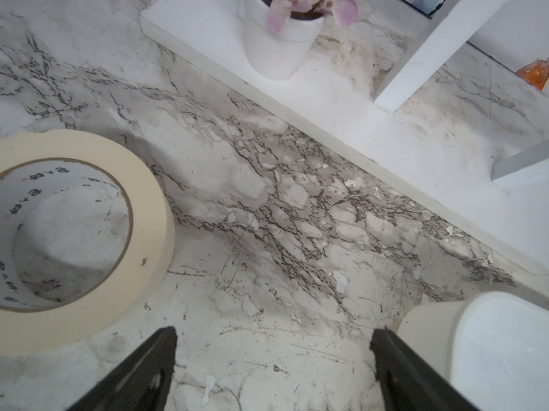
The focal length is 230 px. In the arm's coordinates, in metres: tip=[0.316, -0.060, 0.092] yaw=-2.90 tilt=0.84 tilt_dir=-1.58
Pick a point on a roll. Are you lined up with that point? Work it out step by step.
Roll: at (26, 317)
Going straight down, the gripper lands at: (243, 321)
Offset right in the picture ≈ -0.114 m
Offset up in the picture ≈ 0.006 m
Picture right, in the arm's axes = (cos(yaw), sin(yaw)) = (cos(-2.90), sin(-2.90)) = (-0.971, -0.239)
Picture up, in the arm's axes = (-sin(yaw), cos(yaw)) = (0.239, -0.971)
Move = offset right × picture right + offset up × picture up = -0.114 × (-0.971, -0.239) + 0.006 × (0.239, -0.971) = (0.112, 0.021) m
Goal = tip + move = (0.316, -0.060) + (0.112, 0.021) = (0.428, -0.039) m
Distance to move = √(0.112² + 0.021²) = 0.114 m
Lined up (within 0.02 m)? 0.114 ≥ 0.02, so no
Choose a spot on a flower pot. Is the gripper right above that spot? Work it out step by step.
Flower pot: at (276, 52)
Going straight down, the gripper lands at: (243, 321)
Offset right in the picture ≈ 0.010 m
Offset up in the picture ≈ 0.191 m
Picture right, in the arm's axes = (cos(yaw), sin(yaw)) = (cos(-2.90), sin(-2.90)) = (-0.971, -0.239)
Picture up, in the arm's axes = (-sin(yaw), cos(yaw)) = (0.239, -0.971)
Move = offset right × picture right + offset up × picture up = 0.010 × (-0.971, -0.239) + 0.191 × (0.239, -0.971) = (0.036, -0.188) m
Goal = tip + move = (0.316, -0.060) + (0.036, -0.188) = (0.352, -0.248) m
Distance to move = √(0.036² + (-0.188)²) = 0.191 m
Lined up (within 0.02 m)? 0.191 ≥ 0.02, so no
